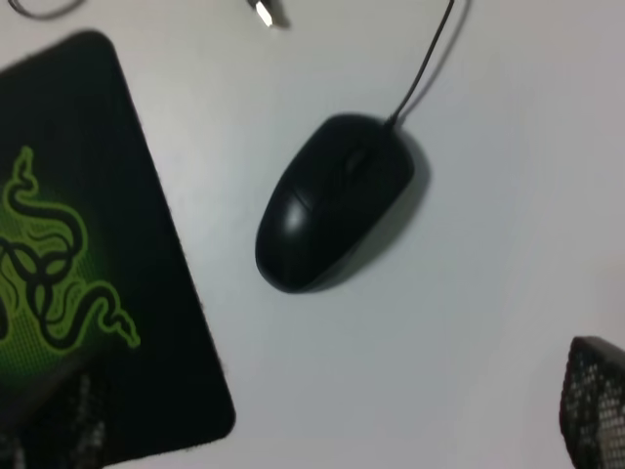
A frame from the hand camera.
is the mouse at pixel (332, 200) on the gripper's right side
Yes.

How far forward is the mouse at pixel (332, 200), measured from the fingertips along where the gripper points? Roughly is fine. Write numbers in words.
Twenty centimetres.

